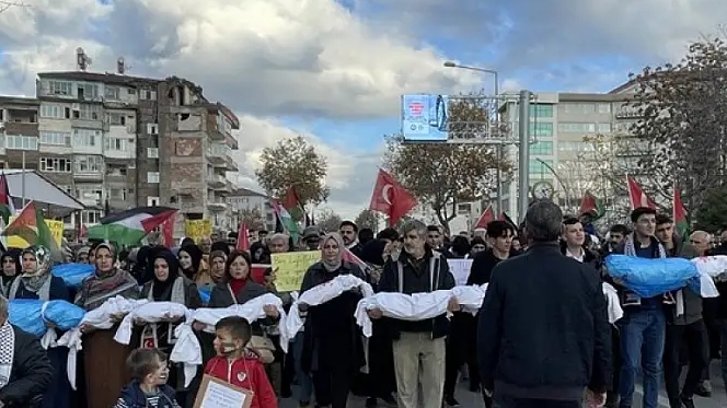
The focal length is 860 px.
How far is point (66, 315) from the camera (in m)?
7.65
